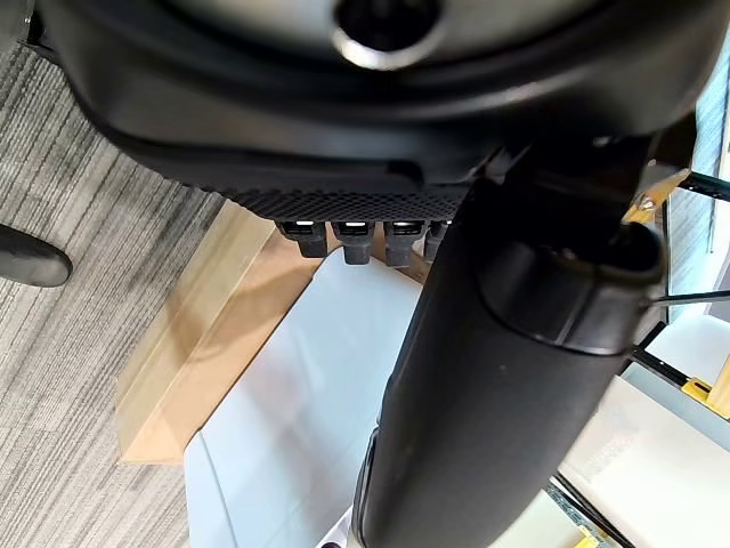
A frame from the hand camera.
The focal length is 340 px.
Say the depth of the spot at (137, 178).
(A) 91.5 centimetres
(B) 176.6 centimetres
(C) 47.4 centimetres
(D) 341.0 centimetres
C
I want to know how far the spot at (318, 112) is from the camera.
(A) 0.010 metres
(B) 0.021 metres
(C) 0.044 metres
C
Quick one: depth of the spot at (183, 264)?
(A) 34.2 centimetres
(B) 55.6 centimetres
B
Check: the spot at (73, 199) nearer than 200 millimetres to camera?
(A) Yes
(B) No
B
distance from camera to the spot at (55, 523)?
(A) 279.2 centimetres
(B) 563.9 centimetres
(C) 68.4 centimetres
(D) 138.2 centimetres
C
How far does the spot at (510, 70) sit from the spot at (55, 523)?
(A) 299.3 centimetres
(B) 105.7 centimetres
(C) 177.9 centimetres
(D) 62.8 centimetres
B
